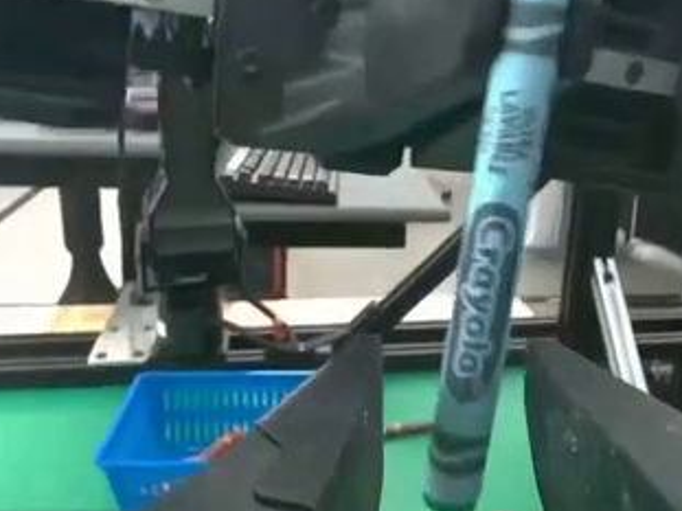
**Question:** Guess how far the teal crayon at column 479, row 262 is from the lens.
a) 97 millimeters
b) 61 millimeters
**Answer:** a) 97 millimeters

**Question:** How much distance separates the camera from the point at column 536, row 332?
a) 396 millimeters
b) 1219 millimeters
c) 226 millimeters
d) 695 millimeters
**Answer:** d) 695 millimeters

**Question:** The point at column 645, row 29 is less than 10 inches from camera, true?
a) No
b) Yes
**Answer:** b) Yes

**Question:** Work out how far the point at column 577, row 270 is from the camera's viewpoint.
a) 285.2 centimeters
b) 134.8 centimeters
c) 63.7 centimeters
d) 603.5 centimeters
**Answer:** c) 63.7 centimeters

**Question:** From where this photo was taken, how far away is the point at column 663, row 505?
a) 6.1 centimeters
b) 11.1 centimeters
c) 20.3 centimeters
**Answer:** a) 6.1 centimeters

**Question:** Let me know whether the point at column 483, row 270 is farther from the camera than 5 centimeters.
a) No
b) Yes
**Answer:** b) Yes

